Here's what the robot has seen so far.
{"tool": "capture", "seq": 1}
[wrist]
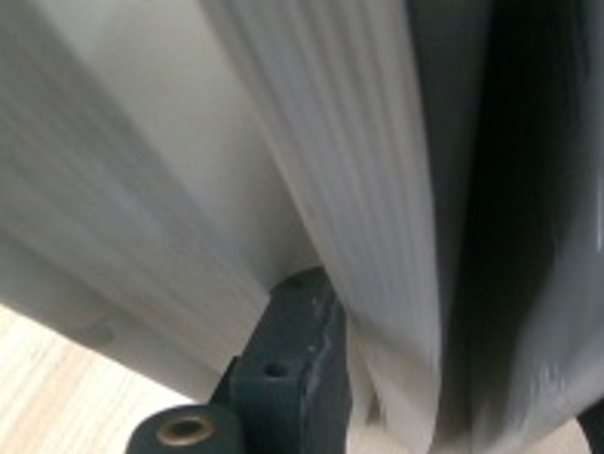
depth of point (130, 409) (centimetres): 23.8
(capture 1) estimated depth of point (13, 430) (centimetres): 24.2
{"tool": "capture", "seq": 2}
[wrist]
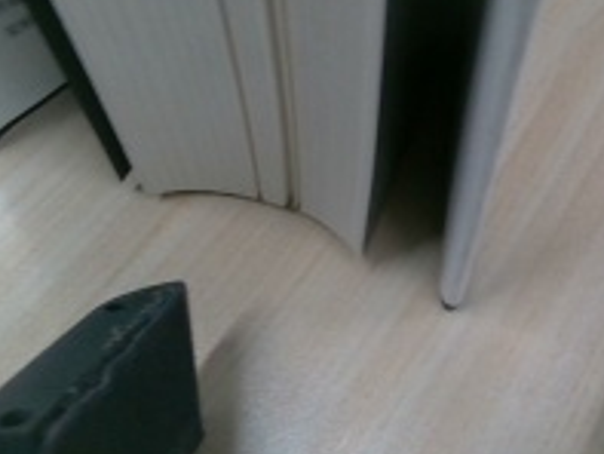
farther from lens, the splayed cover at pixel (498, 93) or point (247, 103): point (247, 103)
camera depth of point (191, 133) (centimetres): 11.2
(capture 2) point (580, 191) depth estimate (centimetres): 11.8
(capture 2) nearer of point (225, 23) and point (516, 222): point (225, 23)
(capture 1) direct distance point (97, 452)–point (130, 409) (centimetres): 1.8
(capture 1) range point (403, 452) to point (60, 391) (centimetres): 12.3
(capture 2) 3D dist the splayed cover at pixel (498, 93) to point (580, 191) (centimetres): 6.0
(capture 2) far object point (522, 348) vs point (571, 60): point (571, 60)
